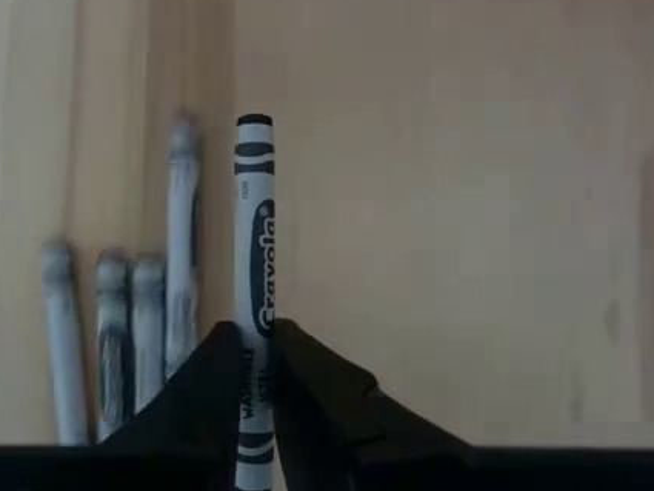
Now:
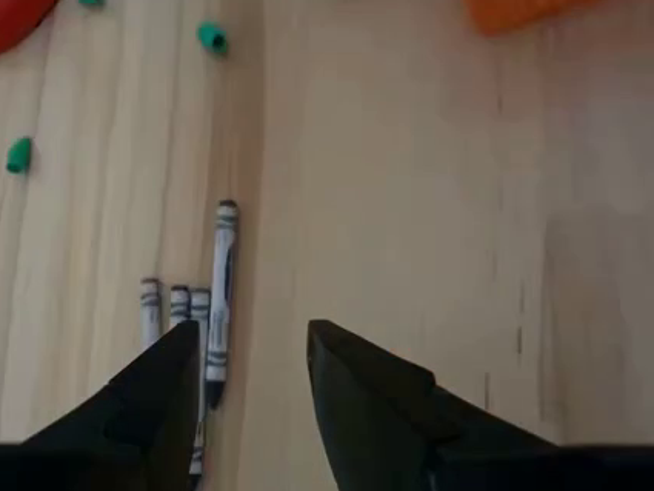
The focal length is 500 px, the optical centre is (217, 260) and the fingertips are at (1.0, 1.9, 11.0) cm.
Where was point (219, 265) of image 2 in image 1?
[178, 220]
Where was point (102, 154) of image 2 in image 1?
out of view
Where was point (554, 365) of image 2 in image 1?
out of view
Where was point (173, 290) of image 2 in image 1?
[99, 261]
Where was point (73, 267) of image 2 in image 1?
out of view
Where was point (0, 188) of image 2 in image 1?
out of view
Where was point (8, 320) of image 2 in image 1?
out of view
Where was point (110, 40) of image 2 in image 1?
out of view
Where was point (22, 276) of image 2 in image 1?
out of view
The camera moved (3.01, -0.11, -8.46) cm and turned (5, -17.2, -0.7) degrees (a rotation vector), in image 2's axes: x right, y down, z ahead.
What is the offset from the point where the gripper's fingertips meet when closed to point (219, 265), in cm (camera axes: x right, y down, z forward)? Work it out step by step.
Match in image 1: (178, 220)
Lens distortion: small
Corrected for the turn = (178, 220) rotated by (-5, 17.2, 0.7) degrees = (330, 264)
Shift in x = 330 - 219 = 111 px
Pixels from centre = 330 - 217 = 113 px
Depth = (focal length × move right - pixels from centre × move ahead) / shift = (500 × 3.01 - 113 × (-8.46)) / 111 = (1505 - (-955.98)) / 111 = 2460.98 / 111 = 22.2 cm
Right of the camera = (x - centre x) × depth / focal length = (219 - 217) × 22.2 / 500 = 0.1 cm
Down from the camera = (y - centre y) × depth / focal length = (265 - 260) × 22.2 / 500 = 0.2 cm
Offset = (right, down, depth) - fingertips = (0.1, 0.2, 22.2) - (1.0, 1.9, 11.0) = (-0.9, -1.7, 11.2) cm
Between the fingers? no
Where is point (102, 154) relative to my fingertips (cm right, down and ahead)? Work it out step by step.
Match in image 1: out of view, so can't triangulate
Estimated depth ≈ 27.0 cm
Right of the camera = (x - centre x) × depth / focal length = (102 - 217) × 27.0 / 500 = -6.2 cm
Down from the camera = (y - centre y) × depth / focal length = (154 - 260) × 27.0 / 500 = -5.7 cm
Offset = (right, down, depth) - fingertips = (-6.2, -5.7, 27.0) - (1.0, 1.9, 11.0) = (-7.2, -7.6, 16.0) cm
Between the fingers? no
